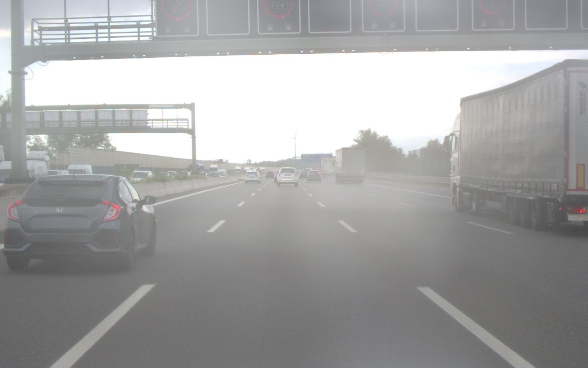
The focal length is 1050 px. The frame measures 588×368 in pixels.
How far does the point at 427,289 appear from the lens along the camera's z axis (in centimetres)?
1368

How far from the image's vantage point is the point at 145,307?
1157cm

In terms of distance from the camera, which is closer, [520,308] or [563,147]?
[520,308]

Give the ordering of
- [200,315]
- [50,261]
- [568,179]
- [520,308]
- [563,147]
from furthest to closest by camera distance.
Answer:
[563,147]
[568,179]
[50,261]
[520,308]
[200,315]

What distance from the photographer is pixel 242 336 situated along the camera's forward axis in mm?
9615

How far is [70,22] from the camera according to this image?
37.4 m

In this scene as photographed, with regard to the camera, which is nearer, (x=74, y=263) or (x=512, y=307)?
(x=512, y=307)

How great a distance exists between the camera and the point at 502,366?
8355 millimetres

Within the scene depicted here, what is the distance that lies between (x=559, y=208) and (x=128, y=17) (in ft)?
62.3

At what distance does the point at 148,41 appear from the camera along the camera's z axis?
3636 cm

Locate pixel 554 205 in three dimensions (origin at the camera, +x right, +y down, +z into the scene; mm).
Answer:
(6464, 607, 25859)

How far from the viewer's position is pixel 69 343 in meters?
9.30

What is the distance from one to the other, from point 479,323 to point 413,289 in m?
3.03

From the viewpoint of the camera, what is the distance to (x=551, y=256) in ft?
62.3

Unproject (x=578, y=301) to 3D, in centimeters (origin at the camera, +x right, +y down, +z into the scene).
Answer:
(343, 144, 1260)

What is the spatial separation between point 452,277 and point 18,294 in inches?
239

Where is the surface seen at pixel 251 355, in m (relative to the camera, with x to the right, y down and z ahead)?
(-0.33, 1.44, 8.66)

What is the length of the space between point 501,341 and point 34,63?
29176mm

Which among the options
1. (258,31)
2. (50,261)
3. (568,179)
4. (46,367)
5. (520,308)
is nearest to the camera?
(46,367)

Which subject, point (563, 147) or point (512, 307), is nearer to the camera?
point (512, 307)

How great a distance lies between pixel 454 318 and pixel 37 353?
427 centimetres

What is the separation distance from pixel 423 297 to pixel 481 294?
89 centimetres

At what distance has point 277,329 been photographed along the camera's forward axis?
9.91 m
